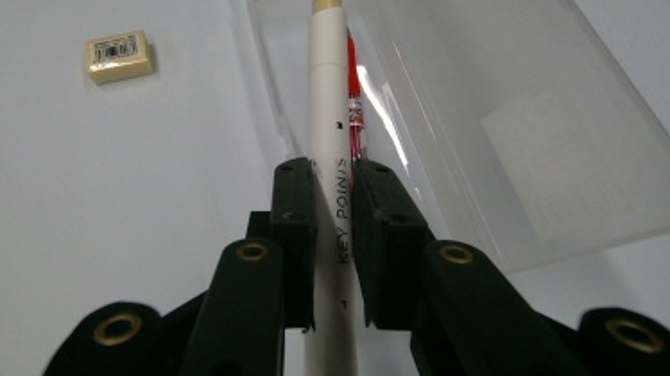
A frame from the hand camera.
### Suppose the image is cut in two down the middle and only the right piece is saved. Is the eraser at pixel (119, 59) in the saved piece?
No.

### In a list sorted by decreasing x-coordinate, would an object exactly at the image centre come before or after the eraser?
Before.

